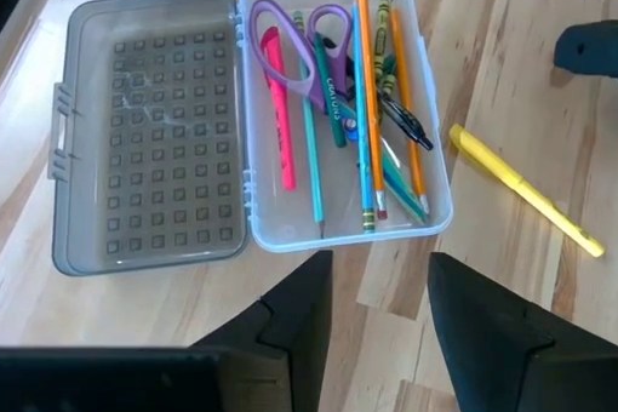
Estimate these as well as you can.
(1) Tell me whether the teal pen at column 298, row 15 is above or below the gripper axis in the wrist view, and how far. Measure in inches.
Solution: You need 3.7 inches up.
(2) Align with the teal pen at column 298, row 15: left or right?
Solution: That's left.
(3) what in-plane offset gets the end effector aligned with the green pen at column 331, row 98 in the wrist cam view
Measure in inches.
Solution: Jog 1.0 inches left and 1.2 inches up.
(4) Tell me the along-axis distance from the gripper's tips to the orange pencil at column 375, row 133. Measure in inches.
Solution: Something like 7.2 inches.
(5) Is my end effector aligned on the yellow marker at column 471, row 146 inside 2 inches?
Solution: no
(6) How far up or down in the gripper frame must the TCP shift to be aligned with the orange pencil at column 375, row 133? Measure in inches.
Solution: Estimate: 0.3 inches up.
